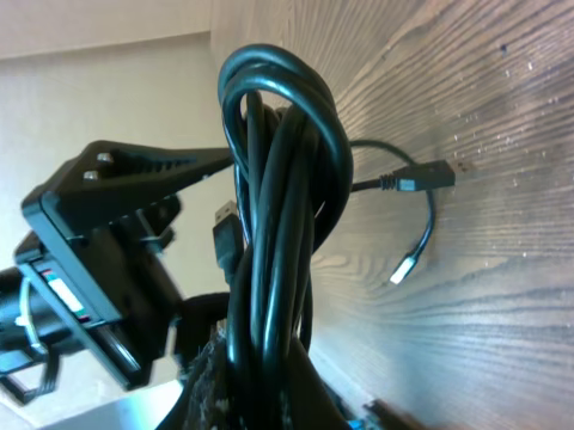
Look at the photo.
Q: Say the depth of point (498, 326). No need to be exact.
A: 26 cm.
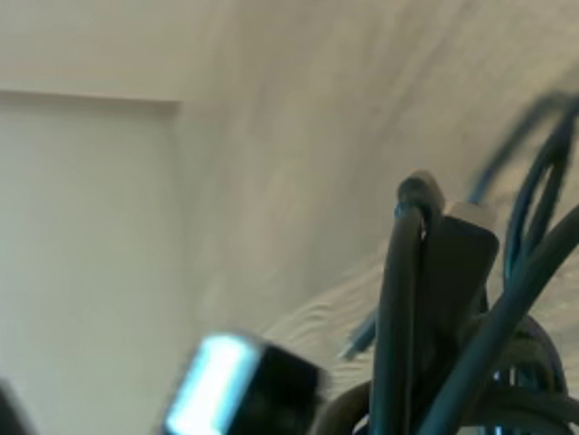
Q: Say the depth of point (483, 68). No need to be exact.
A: 29 cm.
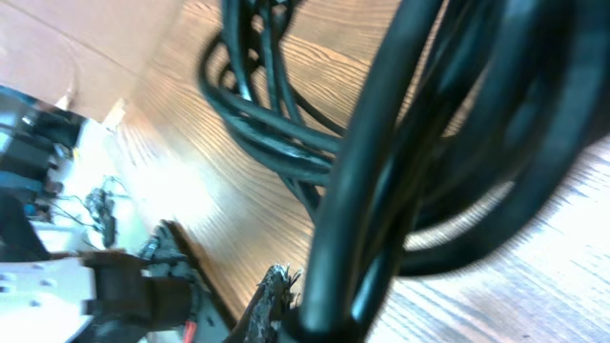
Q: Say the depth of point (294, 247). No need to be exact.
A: 38 cm.
